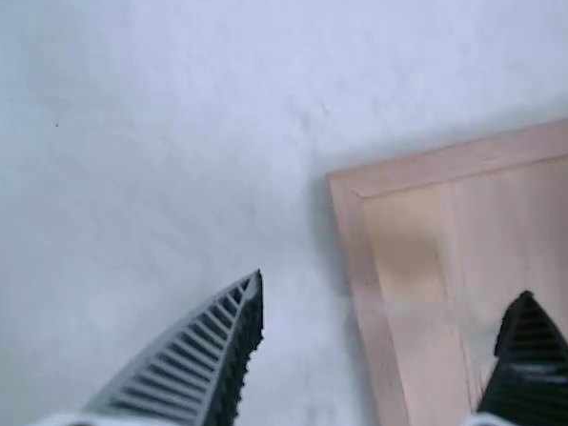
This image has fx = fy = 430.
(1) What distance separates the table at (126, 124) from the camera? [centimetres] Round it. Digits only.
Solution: 14
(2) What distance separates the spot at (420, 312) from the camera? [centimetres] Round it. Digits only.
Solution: 14
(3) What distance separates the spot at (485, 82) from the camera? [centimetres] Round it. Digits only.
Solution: 13
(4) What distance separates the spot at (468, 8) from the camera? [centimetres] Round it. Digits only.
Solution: 13
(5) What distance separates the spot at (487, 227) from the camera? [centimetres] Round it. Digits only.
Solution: 14
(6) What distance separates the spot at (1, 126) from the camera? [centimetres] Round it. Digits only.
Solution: 14
